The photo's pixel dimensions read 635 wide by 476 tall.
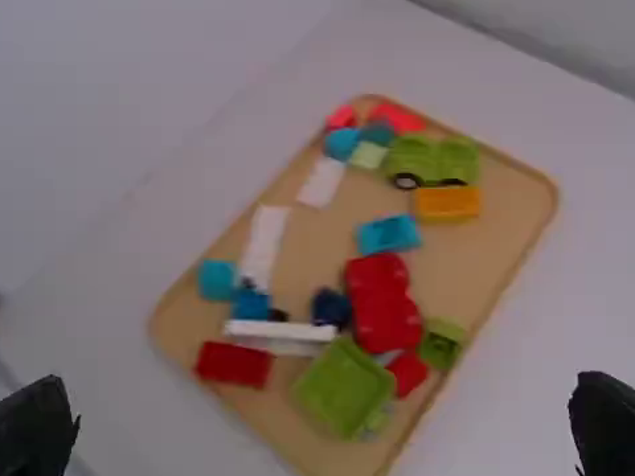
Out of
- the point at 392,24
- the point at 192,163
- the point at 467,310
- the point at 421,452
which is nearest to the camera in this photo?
the point at 421,452

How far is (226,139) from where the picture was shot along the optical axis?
0.629 meters

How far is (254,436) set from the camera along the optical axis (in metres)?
0.458

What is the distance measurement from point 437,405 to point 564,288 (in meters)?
0.167

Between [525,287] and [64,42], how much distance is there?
1.575 feet

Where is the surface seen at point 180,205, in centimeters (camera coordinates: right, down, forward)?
(-15.6, -3.7, 59.0)

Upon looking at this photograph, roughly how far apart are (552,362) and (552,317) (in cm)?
4.3

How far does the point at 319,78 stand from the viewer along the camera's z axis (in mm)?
662

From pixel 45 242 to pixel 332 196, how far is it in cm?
31.3

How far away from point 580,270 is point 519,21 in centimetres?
34.5

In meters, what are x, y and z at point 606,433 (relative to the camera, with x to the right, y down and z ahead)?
(0.047, 0.032, 0.085)

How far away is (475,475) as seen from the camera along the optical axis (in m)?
0.426

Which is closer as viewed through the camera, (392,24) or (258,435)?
(258,435)

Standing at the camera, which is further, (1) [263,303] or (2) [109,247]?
(2) [109,247]

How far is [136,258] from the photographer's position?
562mm

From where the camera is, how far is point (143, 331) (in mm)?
519

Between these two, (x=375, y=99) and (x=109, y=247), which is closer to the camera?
(x=109, y=247)

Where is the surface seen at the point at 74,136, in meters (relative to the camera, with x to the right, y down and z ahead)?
(-0.241, -0.101, 0.509)

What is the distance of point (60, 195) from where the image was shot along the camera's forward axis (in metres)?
0.534

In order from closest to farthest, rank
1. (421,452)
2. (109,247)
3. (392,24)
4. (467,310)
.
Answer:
(421,452) < (467,310) < (109,247) < (392,24)

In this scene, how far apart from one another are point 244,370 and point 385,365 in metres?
0.125

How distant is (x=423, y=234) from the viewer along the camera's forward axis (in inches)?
20.98

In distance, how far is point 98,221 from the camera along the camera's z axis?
59.2 centimetres
